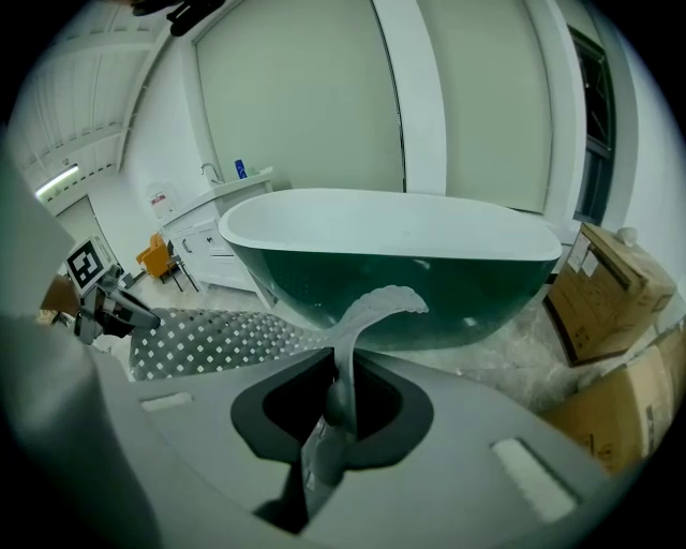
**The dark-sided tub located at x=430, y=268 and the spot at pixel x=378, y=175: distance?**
0.827 m

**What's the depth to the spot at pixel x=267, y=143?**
0.903 m

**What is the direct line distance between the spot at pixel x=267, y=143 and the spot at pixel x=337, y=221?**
0.814 m

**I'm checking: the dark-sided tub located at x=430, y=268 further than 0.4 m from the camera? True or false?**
false

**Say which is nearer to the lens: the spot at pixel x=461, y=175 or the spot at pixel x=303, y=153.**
the spot at pixel x=461, y=175

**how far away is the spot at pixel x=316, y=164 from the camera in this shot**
0.935 m

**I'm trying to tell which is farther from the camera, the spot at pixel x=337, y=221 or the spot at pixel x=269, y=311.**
the spot at pixel x=269, y=311

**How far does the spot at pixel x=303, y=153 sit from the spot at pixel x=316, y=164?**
0.116 m

